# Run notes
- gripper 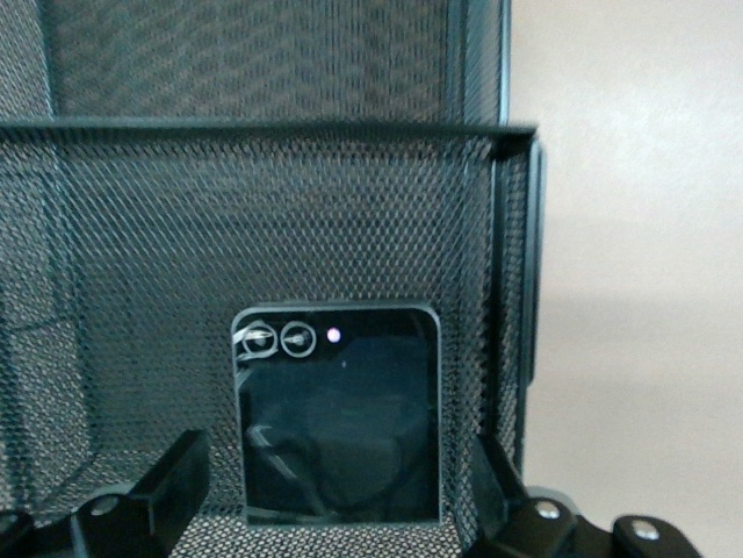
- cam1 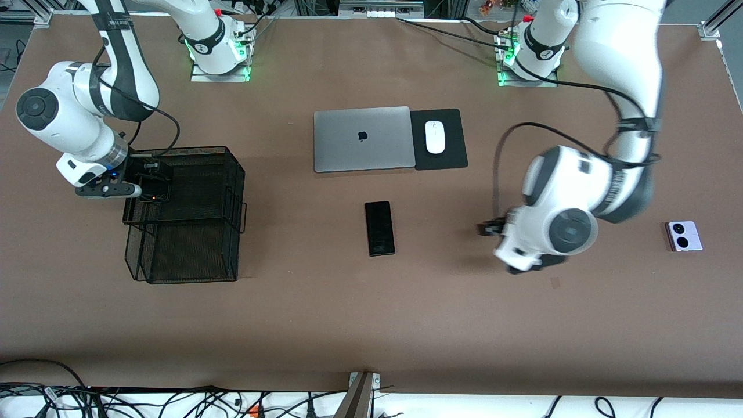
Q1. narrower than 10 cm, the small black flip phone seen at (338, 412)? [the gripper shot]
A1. yes

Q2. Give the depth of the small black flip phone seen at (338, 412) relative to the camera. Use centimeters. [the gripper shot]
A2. approximately 15.7 cm

